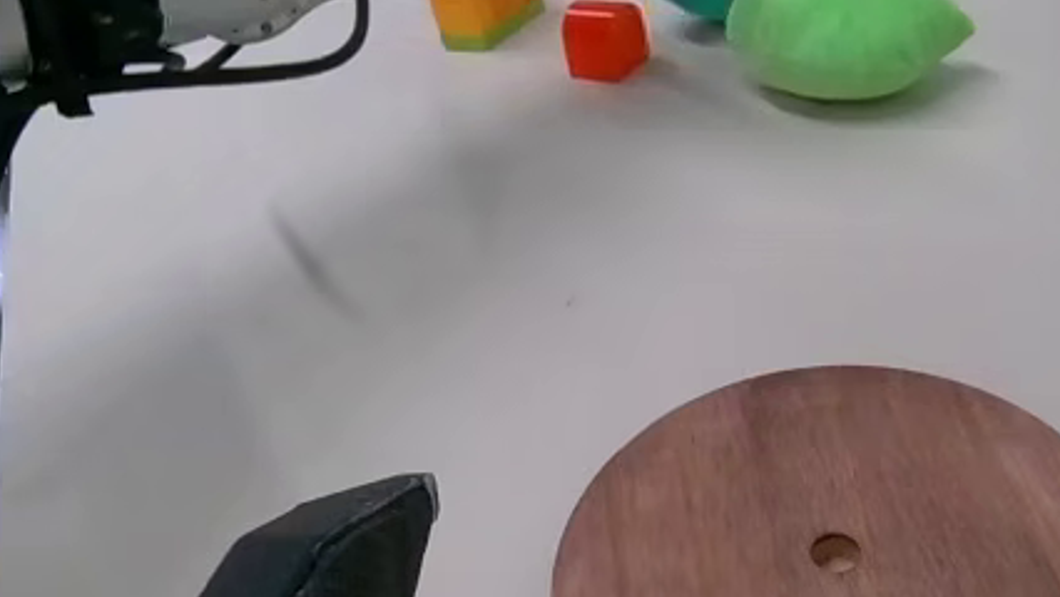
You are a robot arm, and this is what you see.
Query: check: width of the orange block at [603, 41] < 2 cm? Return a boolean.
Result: False
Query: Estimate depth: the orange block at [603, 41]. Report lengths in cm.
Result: Its depth is about 46.8 cm.
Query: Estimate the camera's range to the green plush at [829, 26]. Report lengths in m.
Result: Roughly 0.396 m.
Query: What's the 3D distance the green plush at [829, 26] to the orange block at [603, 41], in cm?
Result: That's roughly 12.3 cm.
